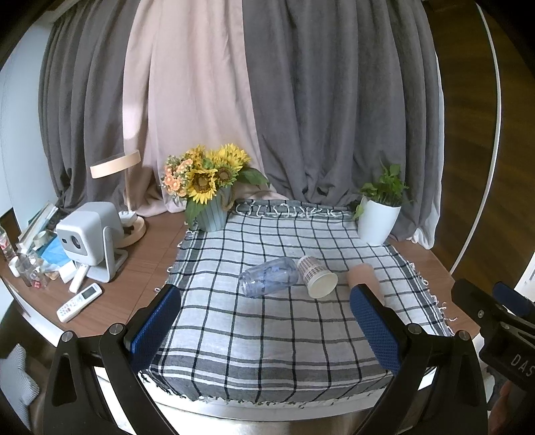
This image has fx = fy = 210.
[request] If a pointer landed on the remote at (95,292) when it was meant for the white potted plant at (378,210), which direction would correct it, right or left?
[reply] right
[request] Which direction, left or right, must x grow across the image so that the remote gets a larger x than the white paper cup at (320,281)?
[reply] left
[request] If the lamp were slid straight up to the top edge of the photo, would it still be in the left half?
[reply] yes
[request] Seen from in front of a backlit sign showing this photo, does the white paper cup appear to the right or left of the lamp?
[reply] right
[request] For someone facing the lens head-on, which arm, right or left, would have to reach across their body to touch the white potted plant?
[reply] right
